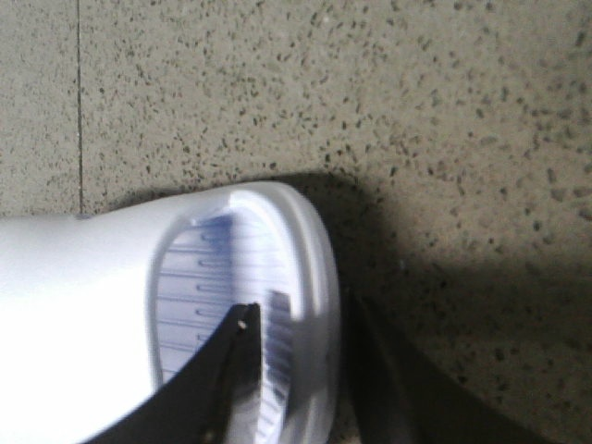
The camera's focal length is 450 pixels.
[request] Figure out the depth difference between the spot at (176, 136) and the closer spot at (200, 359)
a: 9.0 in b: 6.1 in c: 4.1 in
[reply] c
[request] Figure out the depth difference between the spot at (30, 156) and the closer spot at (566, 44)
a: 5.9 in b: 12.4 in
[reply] a
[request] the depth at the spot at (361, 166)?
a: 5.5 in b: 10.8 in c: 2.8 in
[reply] a
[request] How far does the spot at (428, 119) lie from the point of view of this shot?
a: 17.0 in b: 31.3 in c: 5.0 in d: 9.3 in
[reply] c
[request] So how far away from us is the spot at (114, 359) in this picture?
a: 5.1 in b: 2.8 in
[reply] a
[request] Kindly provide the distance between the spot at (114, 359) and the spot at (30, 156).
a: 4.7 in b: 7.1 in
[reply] b
